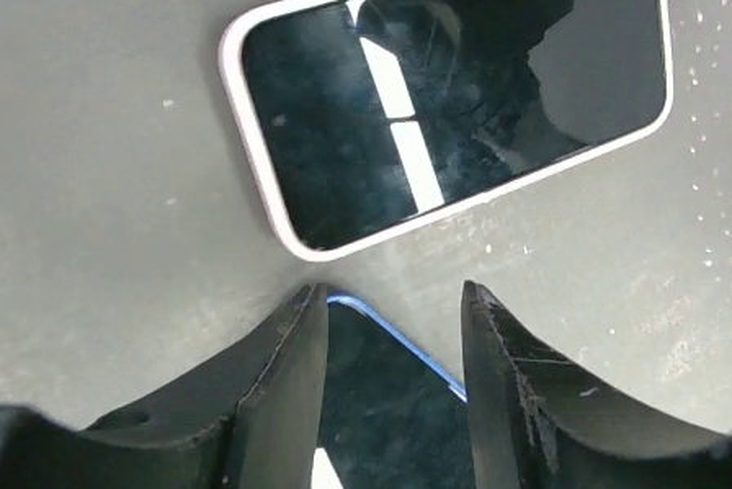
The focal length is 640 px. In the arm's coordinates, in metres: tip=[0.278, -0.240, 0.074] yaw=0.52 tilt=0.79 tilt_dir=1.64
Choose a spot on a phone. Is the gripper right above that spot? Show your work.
Phone: at (406, 95)
Where the gripper would land: (328, 256)
Error right in the image ≈ 0.026 m
Error up in the image ≈ 0.047 m
Image right, in the arm's axes = (cos(yaw), sin(yaw)) = (cos(0.52), sin(0.52)) = (0.868, 0.497)
Image up, in the arm's axes = (-sin(yaw), cos(yaw)) = (-0.497, 0.868)
Move = error right * image right + error up * image up = 0.026 * (0.868, 0.497) + 0.047 * (-0.497, 0.868) = (-0.001, 0.054) m
Target = tip + move = (0.278, -0.240) + (-0.001, 0.054) = (0.277, -0.186) m
Length of the move = sqrt((-0.001)^2 + 0.054^2) = 0.054 m
Lined up (within 0.02 m)? 0.054 >= 0.02, so no
